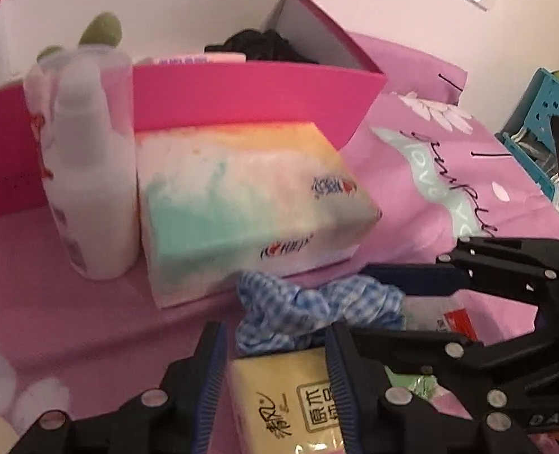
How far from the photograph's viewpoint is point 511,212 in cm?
34.1

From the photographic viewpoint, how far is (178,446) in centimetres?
6.2

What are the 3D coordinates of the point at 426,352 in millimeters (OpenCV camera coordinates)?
(57, 48, 119)

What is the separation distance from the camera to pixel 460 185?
327 mm

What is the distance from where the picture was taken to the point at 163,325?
16.2 cm

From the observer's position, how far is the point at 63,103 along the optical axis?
0.097 m

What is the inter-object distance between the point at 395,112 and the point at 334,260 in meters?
0.270

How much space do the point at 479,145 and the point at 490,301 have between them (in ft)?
0.863

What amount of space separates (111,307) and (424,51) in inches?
21.88

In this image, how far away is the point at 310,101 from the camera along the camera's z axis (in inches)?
8.45

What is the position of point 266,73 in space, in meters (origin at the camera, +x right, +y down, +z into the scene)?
(-0.007, -0.087, 0.180)

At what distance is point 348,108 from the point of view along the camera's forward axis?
236 mm

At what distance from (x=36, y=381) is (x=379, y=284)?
17.5 cm

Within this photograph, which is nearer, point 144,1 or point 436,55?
point 144,1

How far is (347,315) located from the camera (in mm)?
144

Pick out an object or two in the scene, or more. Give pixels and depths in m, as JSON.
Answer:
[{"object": "pink cardboard box", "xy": [232, 90], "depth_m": 0.181}, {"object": "yellow pocket tissue pack", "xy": [283, 409], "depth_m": 0.133}, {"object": "white pump bottle", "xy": [86, 173], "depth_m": 0.119}]

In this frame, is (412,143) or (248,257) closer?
(248,257)

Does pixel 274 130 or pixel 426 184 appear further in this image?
pixel 426 184
